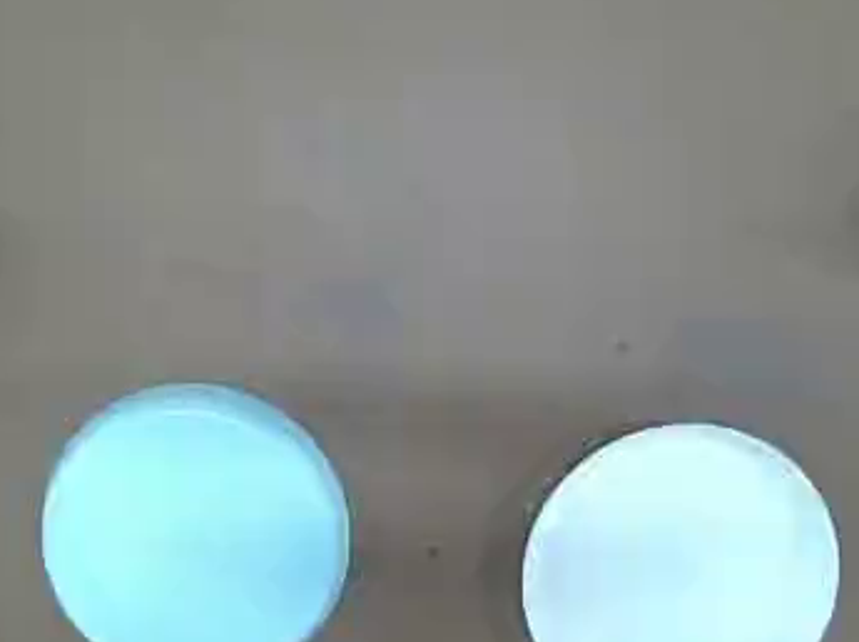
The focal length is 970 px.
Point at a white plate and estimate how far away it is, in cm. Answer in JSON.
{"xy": [683, 578], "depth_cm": 57.0}
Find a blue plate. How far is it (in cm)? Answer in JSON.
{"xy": [192, 533], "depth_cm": 53.7}
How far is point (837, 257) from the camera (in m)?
0.546
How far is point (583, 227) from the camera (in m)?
0.541
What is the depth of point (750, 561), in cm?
56.8
